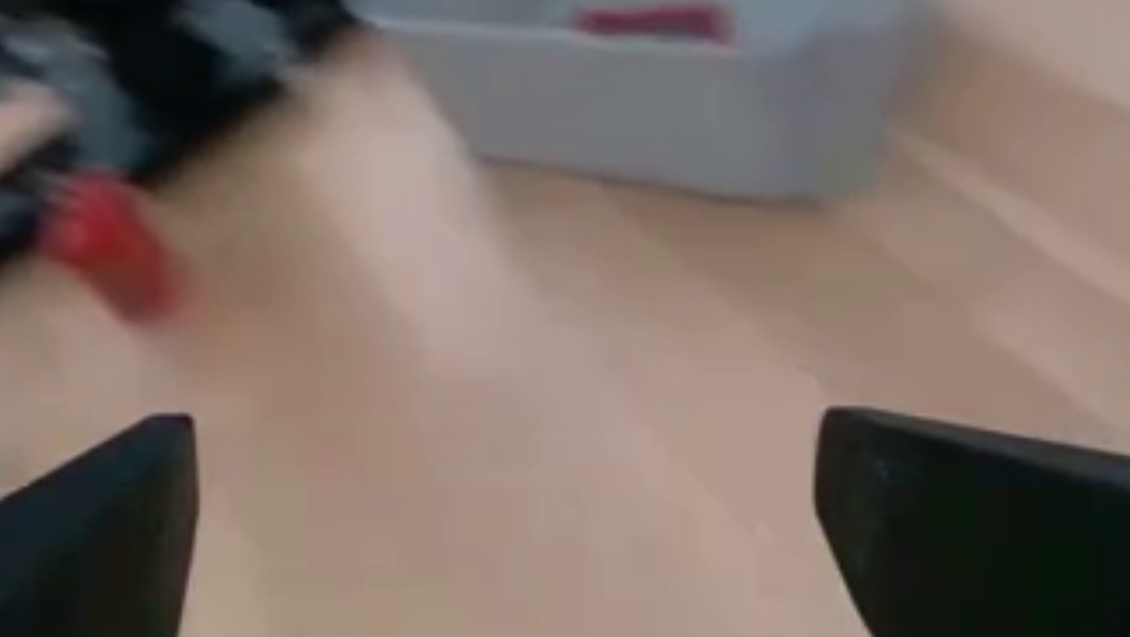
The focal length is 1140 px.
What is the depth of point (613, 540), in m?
0.353
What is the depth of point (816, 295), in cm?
37.9
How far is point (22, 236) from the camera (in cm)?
59.9
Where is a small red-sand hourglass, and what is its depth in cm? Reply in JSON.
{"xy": [96, 236], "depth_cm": 49.2}
